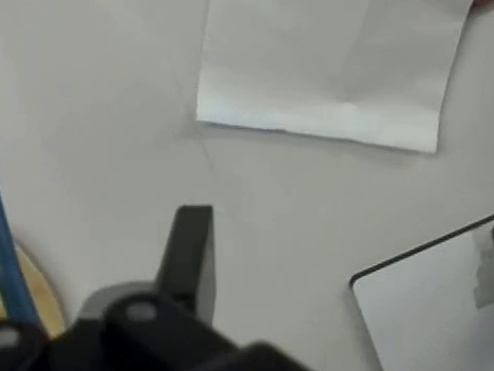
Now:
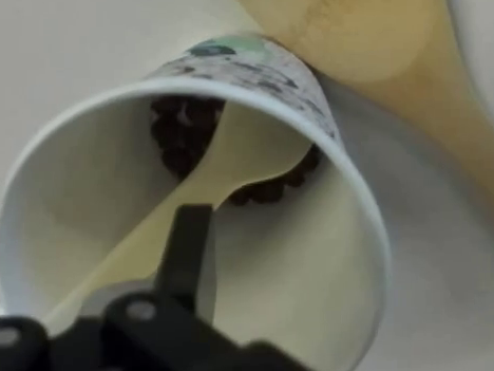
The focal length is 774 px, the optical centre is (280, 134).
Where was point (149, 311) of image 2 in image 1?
on the gripper
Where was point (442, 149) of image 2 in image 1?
out of view
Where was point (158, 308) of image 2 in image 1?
on the gripper
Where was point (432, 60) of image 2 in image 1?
out of view
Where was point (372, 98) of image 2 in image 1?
out of view
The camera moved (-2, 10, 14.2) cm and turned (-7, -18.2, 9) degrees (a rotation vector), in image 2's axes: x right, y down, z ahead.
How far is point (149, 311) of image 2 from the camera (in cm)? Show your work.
In image 1: it moves with the camera, so can't triangulate
Estimated depth ≈ 11.5 cm
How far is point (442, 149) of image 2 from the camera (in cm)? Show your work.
In image 1: out of view, so can't triangulate
Estimated depth ≈ 27.1 cm
